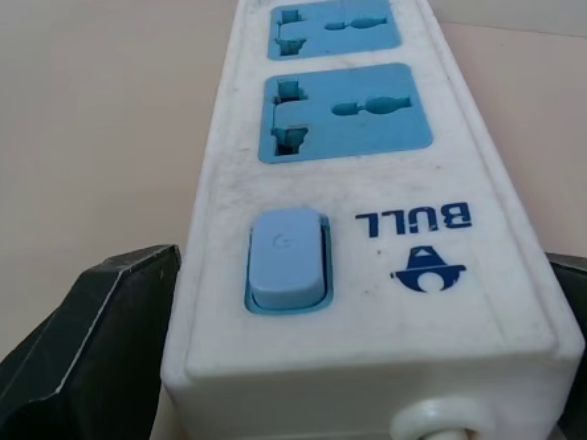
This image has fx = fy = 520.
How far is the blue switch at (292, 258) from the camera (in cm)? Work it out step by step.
Actual size ≈ 1.0 cm
Endpoints: (249, 258), (322, 258)
Apparent size = 322 - 249 = 73 px
Distance = focal length * actual size / apparent size = 520 * 1.0 / 73 = 7.1 cm
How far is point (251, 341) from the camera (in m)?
0.07
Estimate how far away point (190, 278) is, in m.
0.08
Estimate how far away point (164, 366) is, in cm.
6.8
